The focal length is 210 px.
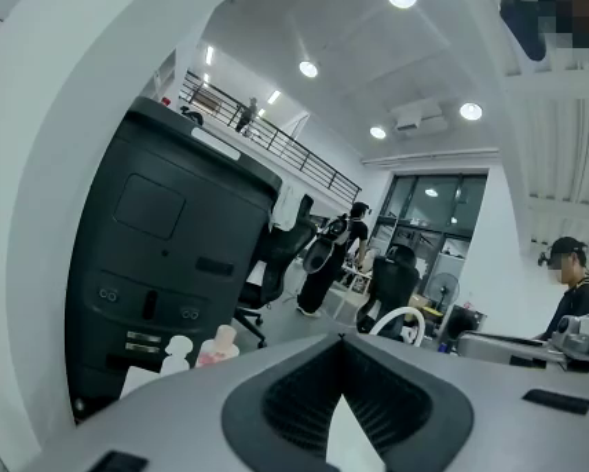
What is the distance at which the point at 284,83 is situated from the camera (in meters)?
5.519

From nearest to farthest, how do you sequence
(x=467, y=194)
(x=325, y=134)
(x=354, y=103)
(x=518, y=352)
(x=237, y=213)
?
(x=518, y=352), (x=237, y=213), (x=467, y=194), (x=354, y=103), (x=325, y=134)

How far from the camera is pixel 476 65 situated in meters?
0.759

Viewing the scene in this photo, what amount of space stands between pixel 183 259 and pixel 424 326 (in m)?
0.688

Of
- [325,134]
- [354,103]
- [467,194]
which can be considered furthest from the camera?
[325,134]

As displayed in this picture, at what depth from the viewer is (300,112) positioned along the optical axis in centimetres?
613.7

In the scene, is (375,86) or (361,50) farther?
(375,86)

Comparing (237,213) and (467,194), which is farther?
(467,194)

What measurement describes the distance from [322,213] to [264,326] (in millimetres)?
5899

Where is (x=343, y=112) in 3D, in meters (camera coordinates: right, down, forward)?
(1.391, -3.934, 5.830)

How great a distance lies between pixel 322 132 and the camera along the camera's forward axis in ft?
21.255

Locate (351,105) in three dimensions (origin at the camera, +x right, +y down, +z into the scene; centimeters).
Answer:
(155.3, -395.5, 543.2)

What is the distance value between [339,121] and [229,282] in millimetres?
7056

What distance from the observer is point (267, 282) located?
1399mm

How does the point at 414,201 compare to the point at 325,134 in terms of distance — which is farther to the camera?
the point at 325,134

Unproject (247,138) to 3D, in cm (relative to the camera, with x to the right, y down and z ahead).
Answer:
(-133.0, -255.6, 530.4)

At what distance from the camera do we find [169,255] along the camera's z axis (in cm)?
53.5

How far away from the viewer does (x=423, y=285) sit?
15.321 feet

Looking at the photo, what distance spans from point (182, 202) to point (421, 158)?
7140mm

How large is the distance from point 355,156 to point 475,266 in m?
5.654

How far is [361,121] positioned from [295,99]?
2246 millimetres

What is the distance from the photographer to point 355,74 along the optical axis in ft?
14.350

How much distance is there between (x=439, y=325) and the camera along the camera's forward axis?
10.433 feet
